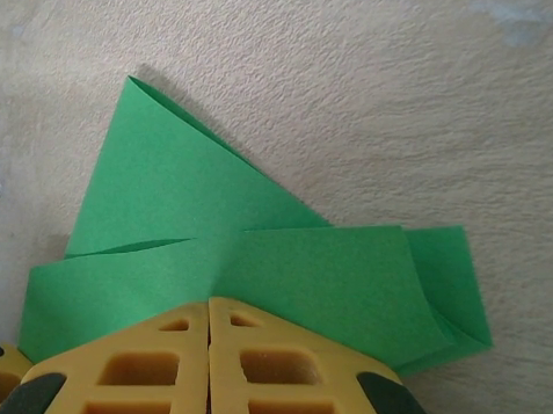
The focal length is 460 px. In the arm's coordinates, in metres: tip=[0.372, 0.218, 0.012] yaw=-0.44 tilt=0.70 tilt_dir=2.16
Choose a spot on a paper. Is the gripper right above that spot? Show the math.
Paper: at (180, 225)
Where the gripper would land: (216, 318)
Offset right in the image ≈ -0.008 m
Offset up in the image ≈ 0.019 m
Image right, in the arm's axes = (cos(yaw), sin(yaw)) = (cos(-0.44), sin(-0.44)) = (0.905, -0.426)
Image up, in the arm's axes = (-sin(yaw), cos(yaw)) = (0.426, 0.905)
Move = offset right × image right + offset up × image up = -0.008 × (0.905, -0.426) + 0.019 × (0.426, 0.905) = (0.001, 0.021) m
New position = tip + move = (0.372, 0.218) + (0.001, 0.021) = (0.373, 0.239) m
Length of the move = √(0.001² + 0.021²) = 0.021 m
Lined up (within 0.02 m)? 0.021 ≥ 0.02, so no
